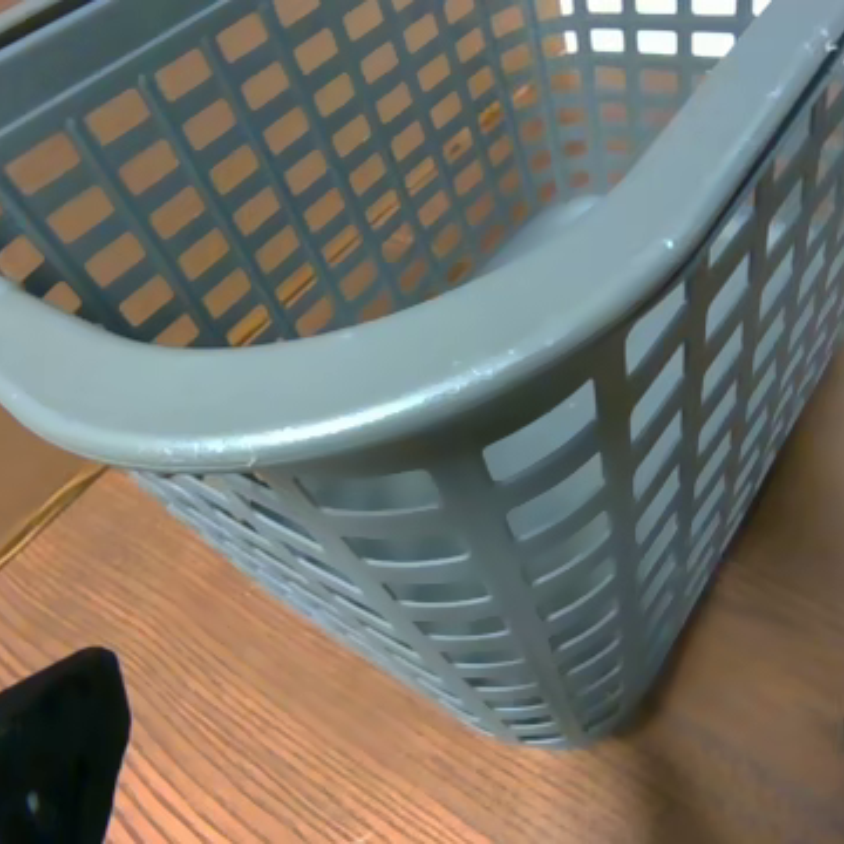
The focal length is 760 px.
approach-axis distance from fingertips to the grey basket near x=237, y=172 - 12.5 inches
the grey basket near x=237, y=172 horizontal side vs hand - Left
